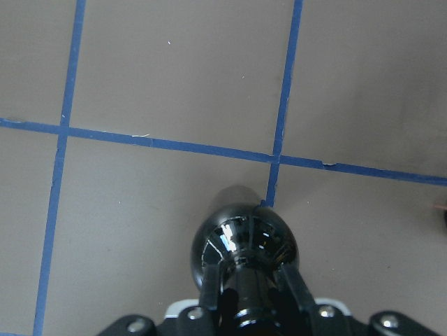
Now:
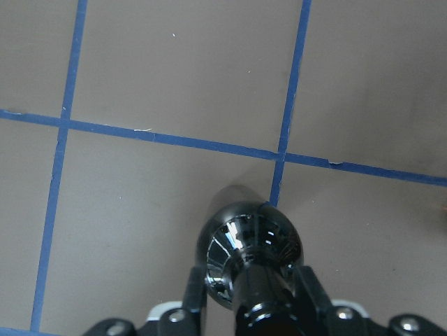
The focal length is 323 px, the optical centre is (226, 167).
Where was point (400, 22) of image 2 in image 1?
[388, 27]
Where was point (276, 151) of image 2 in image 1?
[271, 154]
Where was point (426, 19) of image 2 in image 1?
[413, 23]
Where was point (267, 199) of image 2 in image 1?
[263, 201]
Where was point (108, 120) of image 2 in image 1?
[106, 127]
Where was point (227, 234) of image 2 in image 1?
[221, 237]
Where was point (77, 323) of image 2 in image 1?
[79, 326]
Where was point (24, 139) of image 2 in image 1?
[24, 147]
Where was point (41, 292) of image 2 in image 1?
[43, 297]
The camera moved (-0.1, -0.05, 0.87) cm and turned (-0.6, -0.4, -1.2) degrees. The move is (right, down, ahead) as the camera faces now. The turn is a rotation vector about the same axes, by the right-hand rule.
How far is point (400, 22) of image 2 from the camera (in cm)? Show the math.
In image 1: (388, 27)
Lens distortion: small
With the camera's turn undone = (388, 27) rotated by (0.6, 0.4, 1.2) degrees = (395, 26)
Disparity in x = 395 - 400 = -5 px, too small to triangulate
Depth: about 36.4 cm
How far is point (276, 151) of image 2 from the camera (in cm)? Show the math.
In image 1: (271, 154)
Lens distortion: small
With the camera's turn undone = (271, 154) rotated by (0.6, 0.4, 1.2) degrees = (274, 152)
Disparity in x = 274 - 276 = -2 px, too small to triangulate
Depth: about 36.4 cm
